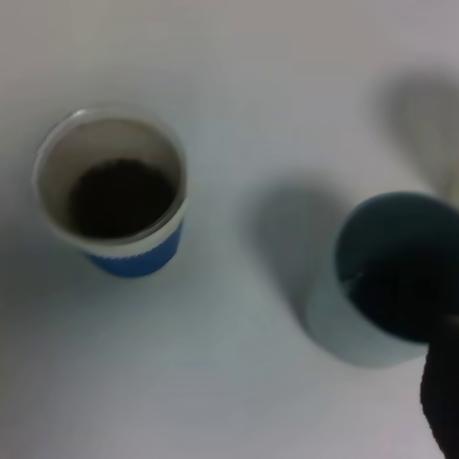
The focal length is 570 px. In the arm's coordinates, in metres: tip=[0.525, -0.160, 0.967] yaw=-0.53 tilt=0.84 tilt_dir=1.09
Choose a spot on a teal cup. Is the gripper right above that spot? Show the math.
Teal cup: at (385, 288)
Where the gripper would land: below the image
Offset right in the image ≈ 0.112 m
Offset up in the image ≈ 0.091 m
Image right, in the arm's axes = (cos(yaw), sin(yaw)) = (cos(-0.53), sin(-0.53)) = (0.863, -0.506)
Image up, in the arm's axes = (-sin(yaw), cos(yaw)) = (0.506, 0.863)
Move = offset right · image right + offset up · image up = 0.112 · (0.863, -0.506) + 0.091 · (0.506, 0.863) = (0.143, 0.022) m
Goal = tip + move = (0.525, -0.160) + (0.143, 0.022) = (0.668, -0.138) m
Length of the move = √(0.143² + 0.022²) = 0.145 m
Lined up (within 0.02 m)? 0.145 ≥ 0.02, so no
